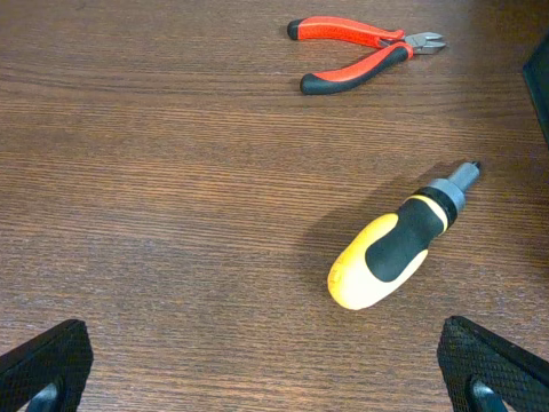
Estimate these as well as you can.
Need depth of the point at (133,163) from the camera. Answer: 9.0in.
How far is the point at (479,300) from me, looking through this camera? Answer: 7.3in.
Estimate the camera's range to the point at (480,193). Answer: 8.4in.
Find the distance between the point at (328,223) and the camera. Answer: 8.1in.
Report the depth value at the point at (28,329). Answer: 7.1in.
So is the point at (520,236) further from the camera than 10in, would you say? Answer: No.
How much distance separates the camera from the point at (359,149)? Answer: 9.0in.
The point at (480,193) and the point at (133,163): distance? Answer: 8.1in.
